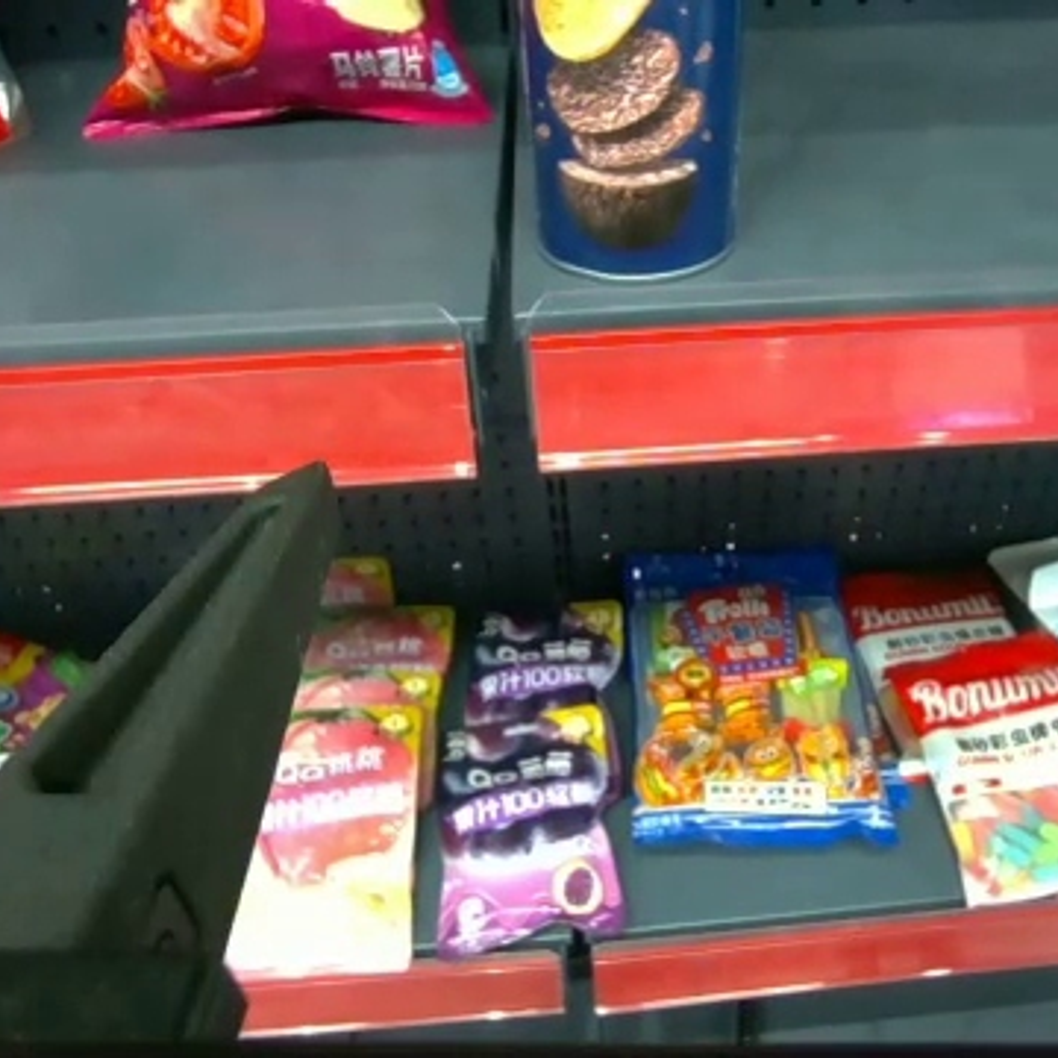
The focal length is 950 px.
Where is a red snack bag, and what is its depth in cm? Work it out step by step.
Location: (227, 60)
Edge pixels: (125, 68), (460, 55)
Size in the image = √((460 − 125)² + (68 − 55)²) = 335 px
True size ≈ 13.8 cm
Depth = focal length × true size / size in the image = 950 × 13.8 / 335 = 39.1 cm
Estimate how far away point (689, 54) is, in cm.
25.4
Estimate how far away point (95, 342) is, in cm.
26.6
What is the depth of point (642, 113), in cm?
26.1
